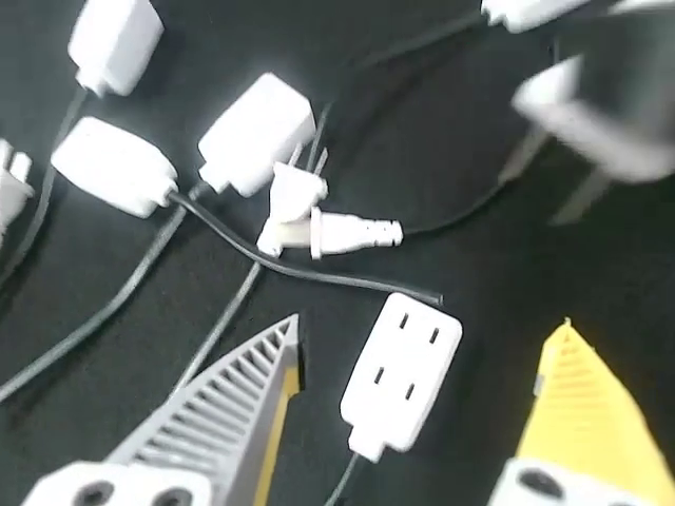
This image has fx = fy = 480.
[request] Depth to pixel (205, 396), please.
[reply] 9 cm
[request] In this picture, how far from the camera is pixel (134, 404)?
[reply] 19 cm
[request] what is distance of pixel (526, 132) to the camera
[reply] 22 cm
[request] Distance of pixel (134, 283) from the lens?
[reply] 21 cm
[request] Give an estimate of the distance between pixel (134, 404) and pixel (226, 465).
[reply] 13 cm
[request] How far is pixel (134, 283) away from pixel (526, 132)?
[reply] 19 cm
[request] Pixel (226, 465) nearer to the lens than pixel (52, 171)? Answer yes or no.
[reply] yes
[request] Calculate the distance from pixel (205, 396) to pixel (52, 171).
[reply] 19 cm
